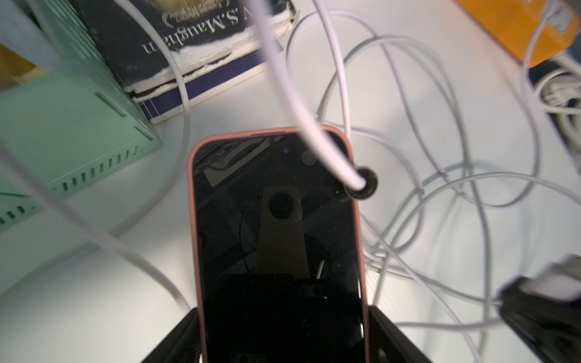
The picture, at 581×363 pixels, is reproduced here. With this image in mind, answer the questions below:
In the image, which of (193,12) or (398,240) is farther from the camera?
(398,240)

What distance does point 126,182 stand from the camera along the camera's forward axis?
153 millimetres

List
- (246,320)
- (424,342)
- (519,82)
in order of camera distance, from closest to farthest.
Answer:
(246,320), (424,342), (519,82)

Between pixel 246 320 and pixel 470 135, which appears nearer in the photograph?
pixel 246 320

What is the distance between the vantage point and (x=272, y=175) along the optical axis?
83 millimetres

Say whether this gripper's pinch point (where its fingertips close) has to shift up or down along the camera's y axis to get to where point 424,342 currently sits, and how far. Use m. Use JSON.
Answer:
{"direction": "down", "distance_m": 0.081}

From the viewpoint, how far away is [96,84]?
90 millimetres

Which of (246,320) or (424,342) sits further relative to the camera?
(424,342)

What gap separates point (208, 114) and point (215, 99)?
0.54 inches

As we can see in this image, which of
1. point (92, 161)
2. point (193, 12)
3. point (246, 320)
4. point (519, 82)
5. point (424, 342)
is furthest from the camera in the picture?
point (519, 82)

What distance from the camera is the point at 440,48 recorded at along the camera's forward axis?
22.1 centimetres

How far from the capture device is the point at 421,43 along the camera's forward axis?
0.711 ft

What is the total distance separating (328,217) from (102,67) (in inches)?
5.98

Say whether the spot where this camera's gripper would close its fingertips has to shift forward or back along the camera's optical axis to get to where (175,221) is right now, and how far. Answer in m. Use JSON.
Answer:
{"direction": "forward", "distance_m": 0.063}

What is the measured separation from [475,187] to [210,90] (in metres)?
0.273

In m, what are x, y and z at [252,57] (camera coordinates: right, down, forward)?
(-0.026, -0.105, 0.168)

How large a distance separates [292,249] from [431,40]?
10.76 inches

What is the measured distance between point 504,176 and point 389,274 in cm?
16.5

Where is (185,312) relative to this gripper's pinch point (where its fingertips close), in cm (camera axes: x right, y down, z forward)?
(-7.6, 3.6, 6.0)

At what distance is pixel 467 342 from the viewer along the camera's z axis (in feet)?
0.645

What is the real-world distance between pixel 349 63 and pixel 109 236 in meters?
0.248

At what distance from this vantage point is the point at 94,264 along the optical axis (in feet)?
0.483

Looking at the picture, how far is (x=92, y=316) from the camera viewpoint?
145 millimetres

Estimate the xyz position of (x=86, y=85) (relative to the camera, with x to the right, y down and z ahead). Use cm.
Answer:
(-8.5, -4.3, 8.7)

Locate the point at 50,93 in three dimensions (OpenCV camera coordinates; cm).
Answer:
(-9.2, -3.7, 8.0)

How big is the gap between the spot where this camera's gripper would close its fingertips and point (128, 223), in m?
0.134

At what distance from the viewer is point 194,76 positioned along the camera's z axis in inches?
6.08
